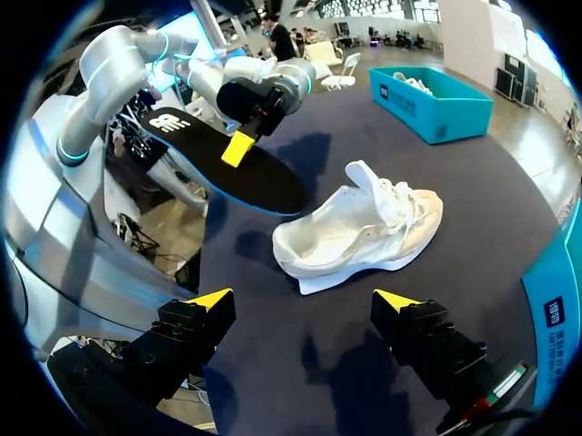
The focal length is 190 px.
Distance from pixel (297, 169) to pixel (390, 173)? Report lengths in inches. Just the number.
9.0
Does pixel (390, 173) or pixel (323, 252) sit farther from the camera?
pixel (390, 173)
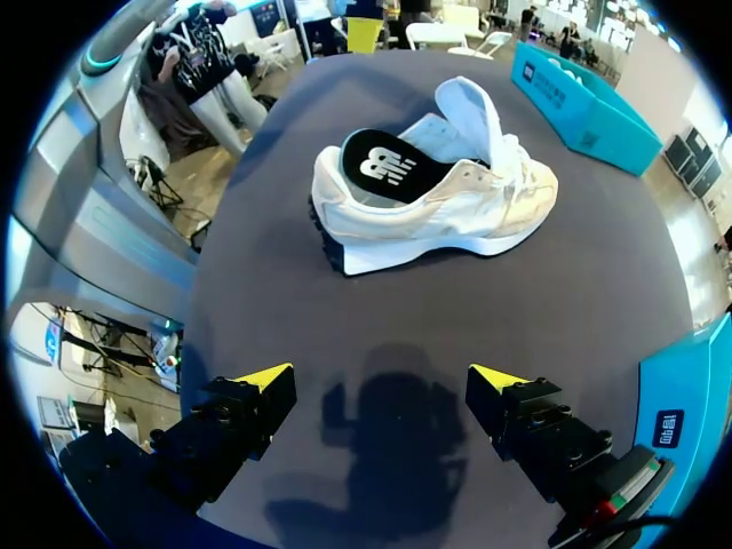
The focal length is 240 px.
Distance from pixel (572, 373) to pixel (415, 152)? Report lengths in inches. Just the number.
11.5
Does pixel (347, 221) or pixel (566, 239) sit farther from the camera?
pixel (566, 239)
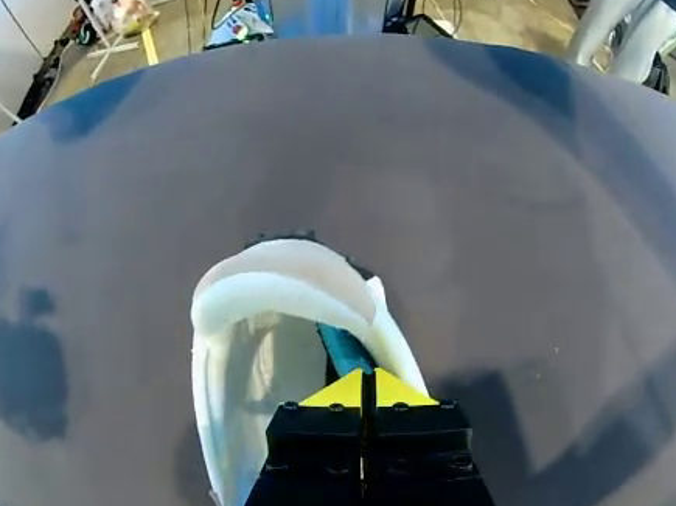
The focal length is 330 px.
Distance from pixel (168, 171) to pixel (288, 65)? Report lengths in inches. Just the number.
5.1
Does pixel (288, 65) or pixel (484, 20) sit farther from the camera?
pixel (484, 20)
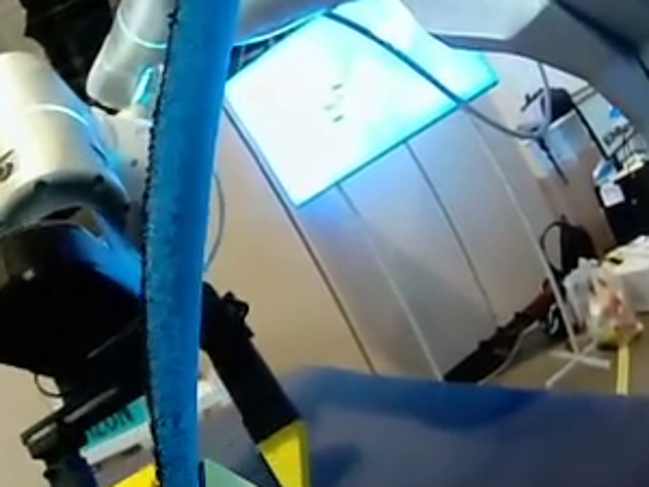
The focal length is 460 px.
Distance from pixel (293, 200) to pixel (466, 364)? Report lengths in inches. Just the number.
50.2
